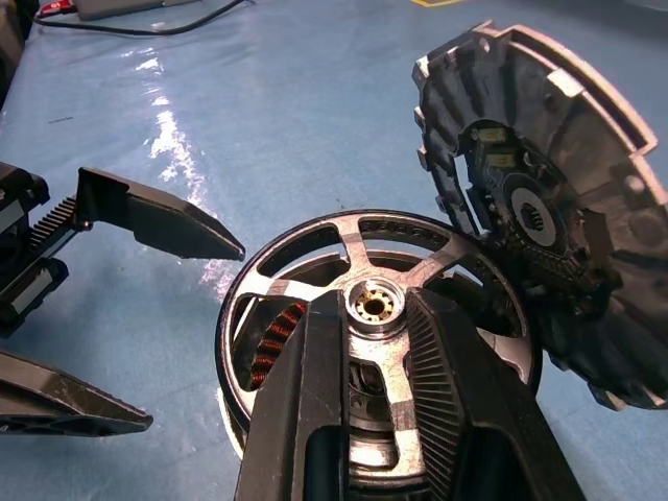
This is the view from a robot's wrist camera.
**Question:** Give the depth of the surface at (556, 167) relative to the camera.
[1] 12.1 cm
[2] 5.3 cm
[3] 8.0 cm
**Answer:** 3

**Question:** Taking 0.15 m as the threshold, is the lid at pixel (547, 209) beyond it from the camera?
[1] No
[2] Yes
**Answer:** 1

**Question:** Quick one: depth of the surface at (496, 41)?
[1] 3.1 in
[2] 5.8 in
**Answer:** 1

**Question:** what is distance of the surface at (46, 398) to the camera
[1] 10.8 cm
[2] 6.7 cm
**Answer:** 1

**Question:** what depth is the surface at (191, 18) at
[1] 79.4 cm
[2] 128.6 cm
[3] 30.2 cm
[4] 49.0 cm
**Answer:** 4

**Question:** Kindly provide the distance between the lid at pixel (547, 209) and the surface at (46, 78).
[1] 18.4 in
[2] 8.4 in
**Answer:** 1

